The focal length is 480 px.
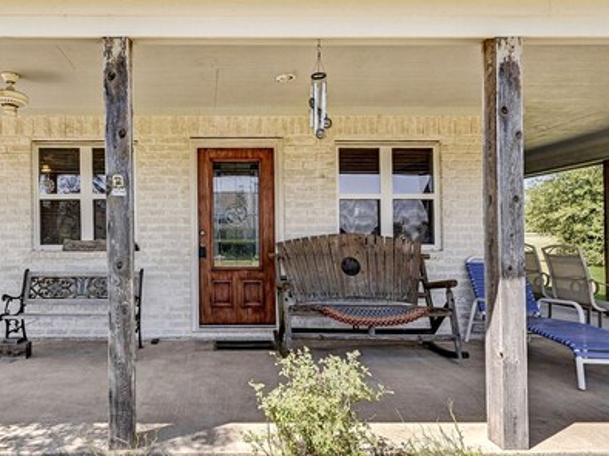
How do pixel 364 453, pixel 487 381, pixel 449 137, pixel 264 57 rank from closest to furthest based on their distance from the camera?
pixel 364 453, pixel 487 381, pixel 264 57, pixel 449 137

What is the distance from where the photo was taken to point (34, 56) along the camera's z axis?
126 inches

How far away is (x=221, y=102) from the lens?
15.4ft

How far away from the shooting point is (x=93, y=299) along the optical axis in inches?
182

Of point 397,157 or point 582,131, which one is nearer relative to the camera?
point 397,157

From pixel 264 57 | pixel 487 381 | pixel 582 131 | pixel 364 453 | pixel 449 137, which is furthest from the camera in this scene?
pixel 582 131

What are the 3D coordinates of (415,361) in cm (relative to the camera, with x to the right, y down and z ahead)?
(95, 117, 442)

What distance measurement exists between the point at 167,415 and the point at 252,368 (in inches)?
45.3

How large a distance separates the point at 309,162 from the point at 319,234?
79 cm

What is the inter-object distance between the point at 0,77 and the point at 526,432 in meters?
4.44

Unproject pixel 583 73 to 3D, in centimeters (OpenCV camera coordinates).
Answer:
(223, -126, 432)

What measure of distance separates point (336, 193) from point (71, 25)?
335 cm

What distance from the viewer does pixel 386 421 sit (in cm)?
300

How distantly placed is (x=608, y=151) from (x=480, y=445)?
6.01m

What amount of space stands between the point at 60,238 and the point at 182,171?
4.99 feet

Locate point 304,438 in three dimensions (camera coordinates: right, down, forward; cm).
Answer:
(-1, 100, 230)

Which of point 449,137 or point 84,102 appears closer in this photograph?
point 84,102

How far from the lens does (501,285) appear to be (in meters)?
2.76

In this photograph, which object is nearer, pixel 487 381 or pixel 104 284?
pixel 487 381

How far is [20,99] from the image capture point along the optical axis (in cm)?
365

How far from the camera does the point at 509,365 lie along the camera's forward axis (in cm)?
276

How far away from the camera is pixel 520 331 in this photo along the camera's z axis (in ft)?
9.13

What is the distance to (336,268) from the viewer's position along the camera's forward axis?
4897mm
